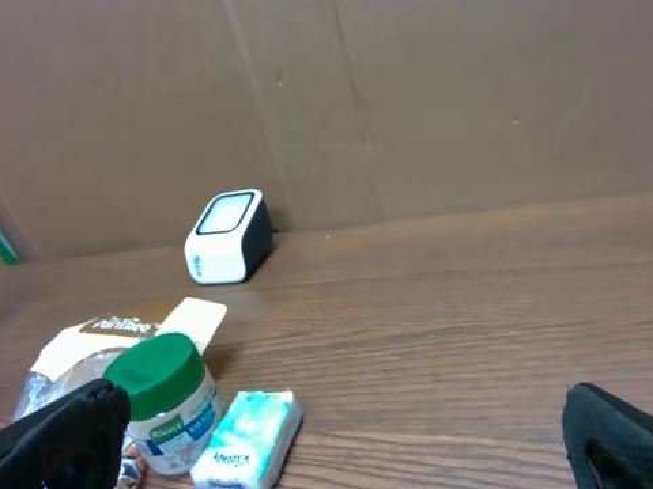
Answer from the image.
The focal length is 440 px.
Which side of the teal wipes pack seen at (241,461) is its far side from the gripper, right or left, as the camera sees it?
Answer:
left
If I add a logo on one half, which half keeps it off the green lid seen at (159,368), right or left?
Answer:
right
